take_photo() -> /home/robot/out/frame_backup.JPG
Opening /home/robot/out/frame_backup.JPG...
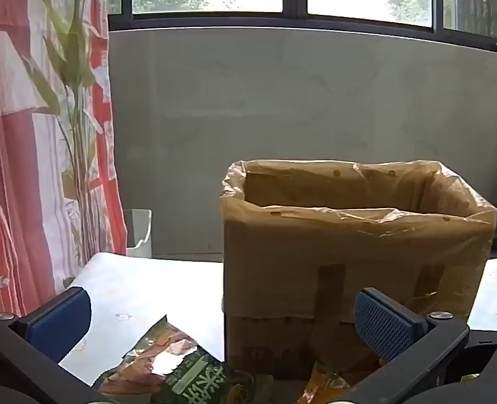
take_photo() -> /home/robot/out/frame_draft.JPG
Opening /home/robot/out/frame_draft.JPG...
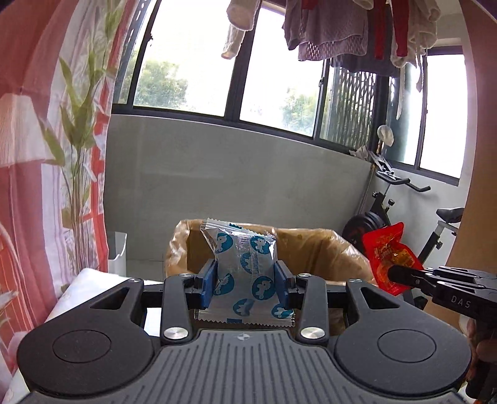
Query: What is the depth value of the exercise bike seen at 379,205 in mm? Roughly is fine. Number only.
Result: 1569
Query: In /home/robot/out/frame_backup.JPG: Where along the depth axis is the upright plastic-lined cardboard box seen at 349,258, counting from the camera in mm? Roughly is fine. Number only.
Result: 400
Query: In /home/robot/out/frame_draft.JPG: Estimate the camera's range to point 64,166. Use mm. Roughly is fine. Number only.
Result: 432
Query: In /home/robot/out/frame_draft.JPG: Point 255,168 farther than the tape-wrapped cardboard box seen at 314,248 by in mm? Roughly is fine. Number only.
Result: 1141
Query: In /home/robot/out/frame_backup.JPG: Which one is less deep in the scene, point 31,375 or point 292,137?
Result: point 31,375
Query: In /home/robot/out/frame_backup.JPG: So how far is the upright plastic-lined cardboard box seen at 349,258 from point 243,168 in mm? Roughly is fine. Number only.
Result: 213
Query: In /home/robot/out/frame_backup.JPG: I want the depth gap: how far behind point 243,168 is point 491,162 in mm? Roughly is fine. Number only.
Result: 1314
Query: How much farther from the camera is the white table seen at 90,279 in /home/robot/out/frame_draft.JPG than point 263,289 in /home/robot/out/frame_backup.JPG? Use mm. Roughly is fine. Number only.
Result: 64
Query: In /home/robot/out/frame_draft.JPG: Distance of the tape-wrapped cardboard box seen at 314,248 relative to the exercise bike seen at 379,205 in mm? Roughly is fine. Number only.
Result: 1432
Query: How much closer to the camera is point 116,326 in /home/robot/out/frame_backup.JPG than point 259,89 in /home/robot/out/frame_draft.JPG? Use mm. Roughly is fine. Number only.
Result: 1028
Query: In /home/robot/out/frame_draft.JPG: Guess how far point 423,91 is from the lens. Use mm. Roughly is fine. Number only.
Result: 1433
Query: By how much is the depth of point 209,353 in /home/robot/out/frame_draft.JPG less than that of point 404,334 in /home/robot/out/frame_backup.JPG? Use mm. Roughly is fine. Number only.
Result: 50
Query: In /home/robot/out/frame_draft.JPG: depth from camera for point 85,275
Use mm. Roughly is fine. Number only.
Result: 493
